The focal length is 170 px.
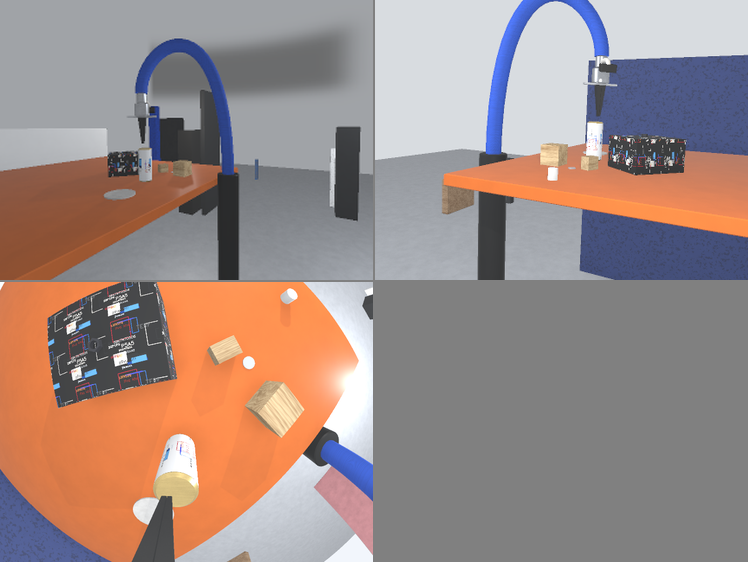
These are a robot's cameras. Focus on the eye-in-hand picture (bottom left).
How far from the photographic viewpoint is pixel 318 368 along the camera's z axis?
0.263m

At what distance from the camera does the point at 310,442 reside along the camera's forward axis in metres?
0.306

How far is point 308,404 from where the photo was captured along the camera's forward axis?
0.283 metres

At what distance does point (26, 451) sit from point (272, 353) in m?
0.653

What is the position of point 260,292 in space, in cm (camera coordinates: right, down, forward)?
(14.0, -24.3, 22.9)

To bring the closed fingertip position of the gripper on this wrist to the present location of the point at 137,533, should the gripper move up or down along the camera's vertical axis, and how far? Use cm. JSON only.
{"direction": "down", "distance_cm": 22.6}

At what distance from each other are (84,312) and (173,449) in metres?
0.226

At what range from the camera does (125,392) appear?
11.08 inches

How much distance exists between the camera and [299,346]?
254 millimetres

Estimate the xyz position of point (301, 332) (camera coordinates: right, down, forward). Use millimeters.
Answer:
(229, -179, 245)

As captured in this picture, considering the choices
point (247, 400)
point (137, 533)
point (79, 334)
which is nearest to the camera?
point (79, 334)

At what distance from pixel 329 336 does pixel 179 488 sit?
0.422 meters

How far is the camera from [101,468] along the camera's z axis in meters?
0.323

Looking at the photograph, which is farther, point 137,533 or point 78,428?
point 137,533

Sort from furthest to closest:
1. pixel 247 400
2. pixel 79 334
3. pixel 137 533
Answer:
pixel 137 533 > pixel 247 400 > pixel 79 334

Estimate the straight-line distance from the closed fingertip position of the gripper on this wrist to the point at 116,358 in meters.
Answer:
0.165

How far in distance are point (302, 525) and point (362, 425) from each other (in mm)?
1285

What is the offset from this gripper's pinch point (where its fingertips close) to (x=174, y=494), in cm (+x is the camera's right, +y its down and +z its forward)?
(0.5, 0.4, 2.0)

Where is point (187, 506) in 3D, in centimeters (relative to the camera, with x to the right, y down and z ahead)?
(0.2, 19.0, 34.6)

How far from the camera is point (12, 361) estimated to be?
254 mm

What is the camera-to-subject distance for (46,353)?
0.843ft

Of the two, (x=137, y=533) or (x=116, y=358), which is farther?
(x=137, y=533)

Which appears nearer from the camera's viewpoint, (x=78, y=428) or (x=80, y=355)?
(x=80, y=355)

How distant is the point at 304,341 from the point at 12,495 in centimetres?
98.4

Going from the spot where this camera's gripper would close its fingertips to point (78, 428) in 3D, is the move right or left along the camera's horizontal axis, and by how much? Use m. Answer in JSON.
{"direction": "left", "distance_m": 0.207}

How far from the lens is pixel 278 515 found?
1289 mm

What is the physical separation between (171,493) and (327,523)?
264.2cm
